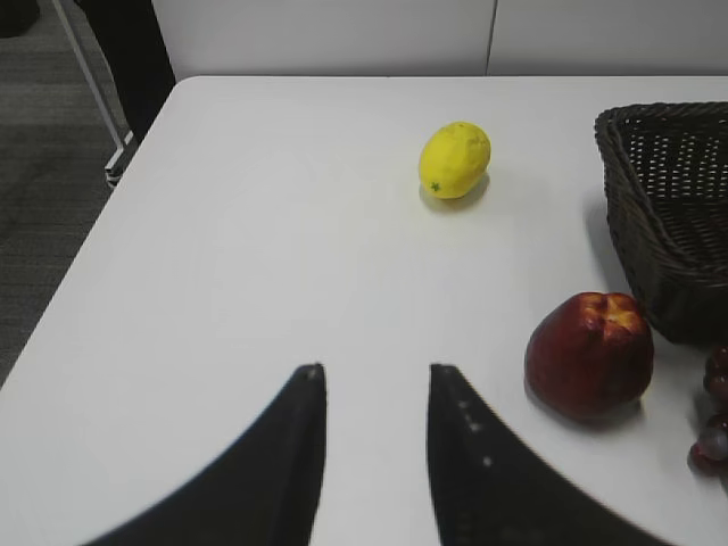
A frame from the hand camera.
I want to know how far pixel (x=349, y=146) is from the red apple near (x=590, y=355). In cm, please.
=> Pixel (x=349, y=146) and the red apple near (x=590, y=355) are 33.5 cm apart.
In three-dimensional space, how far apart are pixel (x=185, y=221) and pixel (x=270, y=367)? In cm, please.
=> From pixel (x=185, y=221) to pixel (x=270, y=367) it is 18.2 cm.
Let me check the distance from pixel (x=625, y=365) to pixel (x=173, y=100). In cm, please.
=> Between pixel (x=625, y=365) and pixel (x=173, y=100), the distance is 55.3 cm.
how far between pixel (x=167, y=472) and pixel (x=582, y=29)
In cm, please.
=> The estimated distance from pixel (x=582, y=29) to pixel (x=167, y=472) is 58.7 cm.
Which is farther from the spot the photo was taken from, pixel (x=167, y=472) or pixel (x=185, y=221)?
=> Between pixel (x=167, y=472) and pixel (x=185, y=221), the one lying at greater depth is pixel (x=185, y=221).
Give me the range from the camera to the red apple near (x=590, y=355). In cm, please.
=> The z-distance from the camera to the red apple near (x=590, y=355) is 31.7 cm.
